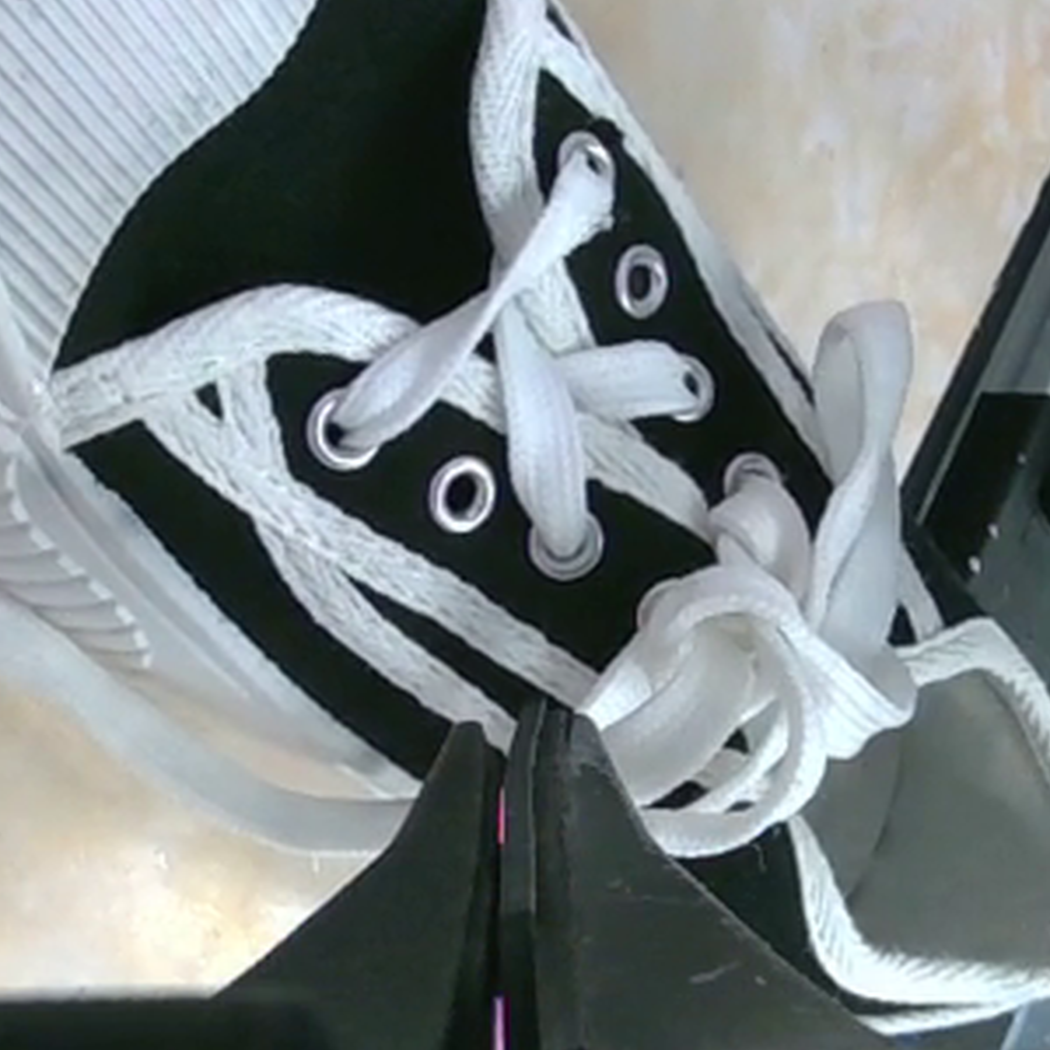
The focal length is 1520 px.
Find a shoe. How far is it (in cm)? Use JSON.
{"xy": [271, 327], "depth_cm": 15.8}
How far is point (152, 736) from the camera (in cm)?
17.7
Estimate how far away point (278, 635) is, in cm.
17.3
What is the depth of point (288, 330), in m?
0.159
